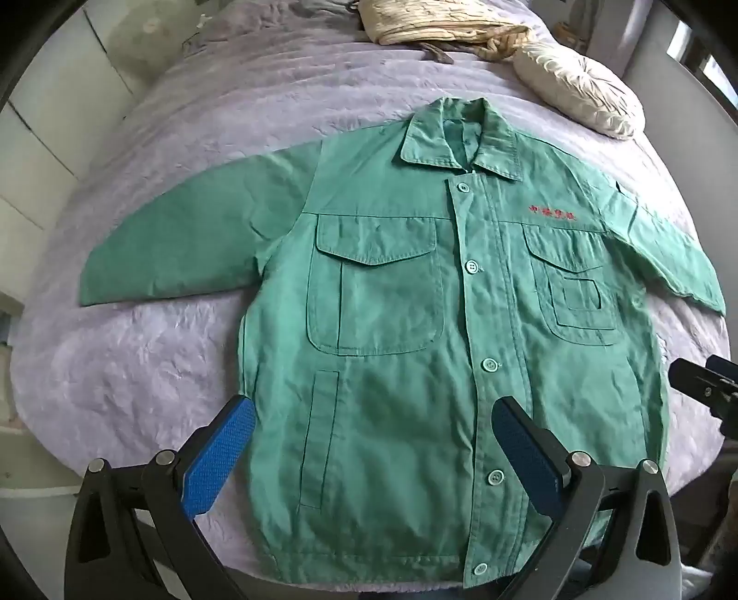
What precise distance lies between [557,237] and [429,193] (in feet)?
0.54

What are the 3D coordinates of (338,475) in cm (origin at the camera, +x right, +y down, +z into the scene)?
(-2.9, 14.1, 22.4)

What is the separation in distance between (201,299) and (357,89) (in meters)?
0.50

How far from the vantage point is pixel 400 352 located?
25.8 centimetres

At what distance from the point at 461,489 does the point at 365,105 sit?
57.6 cm

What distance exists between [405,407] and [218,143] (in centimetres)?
59.8

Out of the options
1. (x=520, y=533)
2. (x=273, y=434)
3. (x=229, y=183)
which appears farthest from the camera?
(x=229, y=183)

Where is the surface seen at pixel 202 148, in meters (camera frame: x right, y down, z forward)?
(-0.364, -0.360, 0.457)

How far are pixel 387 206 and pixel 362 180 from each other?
0.06 meters

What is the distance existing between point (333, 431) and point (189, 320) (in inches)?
8.81

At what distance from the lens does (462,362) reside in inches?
9.40

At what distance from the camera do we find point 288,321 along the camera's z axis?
27.6cm

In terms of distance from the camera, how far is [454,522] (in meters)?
0.18

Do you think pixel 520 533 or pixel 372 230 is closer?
pixel 520 533

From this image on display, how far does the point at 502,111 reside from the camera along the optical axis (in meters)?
0.39

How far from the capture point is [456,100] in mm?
352

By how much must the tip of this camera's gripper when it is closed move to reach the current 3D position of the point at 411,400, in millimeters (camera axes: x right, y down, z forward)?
(34, 38, 108)

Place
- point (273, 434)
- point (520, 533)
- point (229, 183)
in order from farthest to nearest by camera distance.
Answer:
point (229, 183) > point (273, 434) > point (520, 533)

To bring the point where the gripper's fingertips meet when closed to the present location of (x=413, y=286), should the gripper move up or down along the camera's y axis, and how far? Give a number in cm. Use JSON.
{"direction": "up", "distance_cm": 6.4}

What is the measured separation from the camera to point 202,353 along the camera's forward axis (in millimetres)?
283

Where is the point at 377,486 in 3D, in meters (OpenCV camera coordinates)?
(0.005, 0.145, 0.212)

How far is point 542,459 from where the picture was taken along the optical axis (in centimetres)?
6.8

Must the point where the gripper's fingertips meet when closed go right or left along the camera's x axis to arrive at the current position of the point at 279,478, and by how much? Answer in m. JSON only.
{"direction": "left", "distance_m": 0.086}

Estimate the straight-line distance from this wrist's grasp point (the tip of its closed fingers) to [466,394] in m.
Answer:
0.13

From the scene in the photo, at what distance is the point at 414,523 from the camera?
190mm

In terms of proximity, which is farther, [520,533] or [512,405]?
[520,533]

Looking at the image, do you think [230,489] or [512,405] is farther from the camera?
[230,489]
